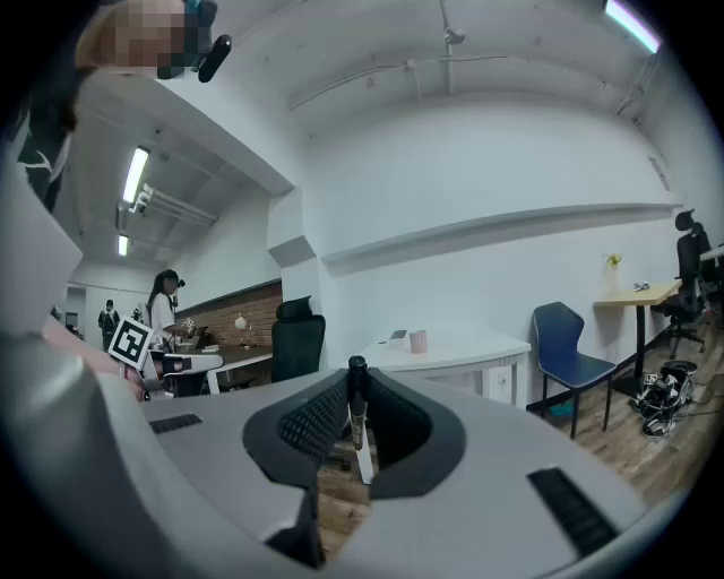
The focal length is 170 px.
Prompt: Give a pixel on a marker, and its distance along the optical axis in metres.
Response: <358, 389>, 0.10 m

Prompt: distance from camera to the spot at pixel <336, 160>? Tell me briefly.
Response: Somewhere near 1.50 m.

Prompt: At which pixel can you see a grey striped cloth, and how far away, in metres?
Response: I can't spot any grey striped cloth.

